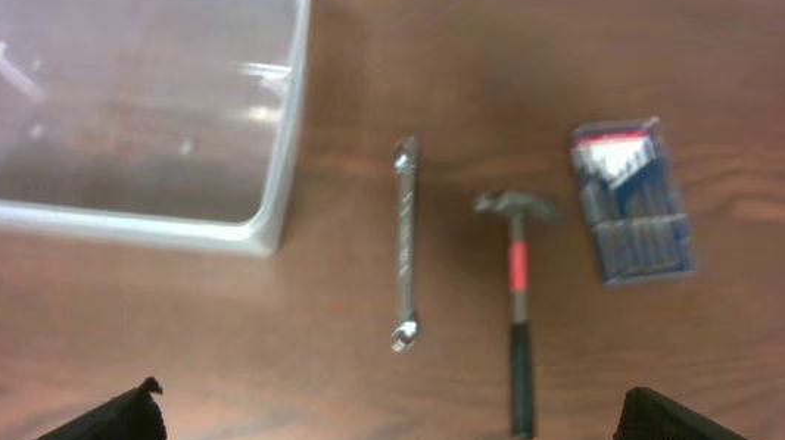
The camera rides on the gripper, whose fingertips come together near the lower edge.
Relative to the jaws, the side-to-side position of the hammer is 97 mm to the right.
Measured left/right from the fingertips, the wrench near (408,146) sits 16 mm to the right.
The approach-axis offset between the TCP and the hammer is 282 mm.
